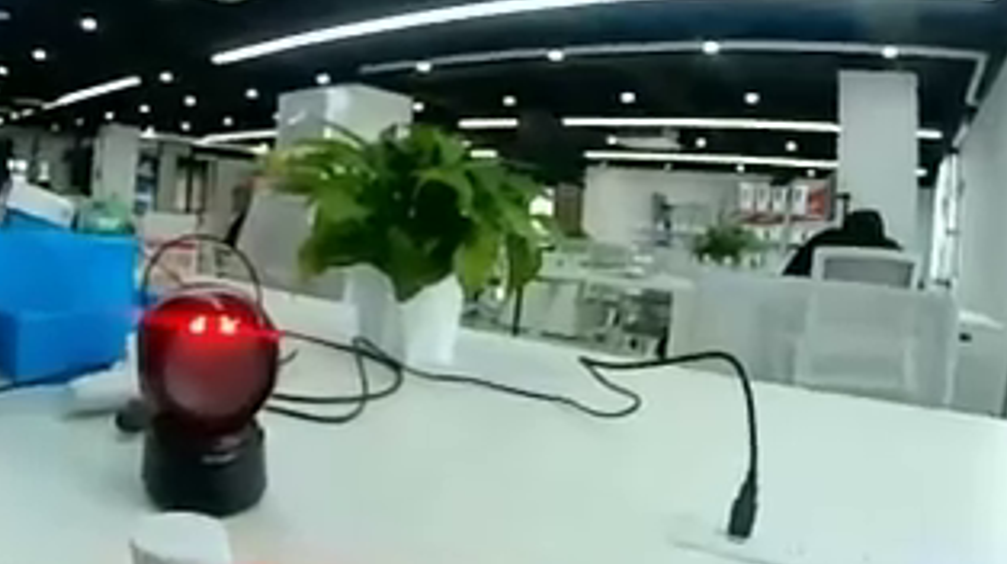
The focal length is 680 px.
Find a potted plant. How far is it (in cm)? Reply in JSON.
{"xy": [421, 222], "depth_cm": 81.4}
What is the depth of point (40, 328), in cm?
57.7
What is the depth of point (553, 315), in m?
4.327
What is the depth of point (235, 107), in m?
5.313
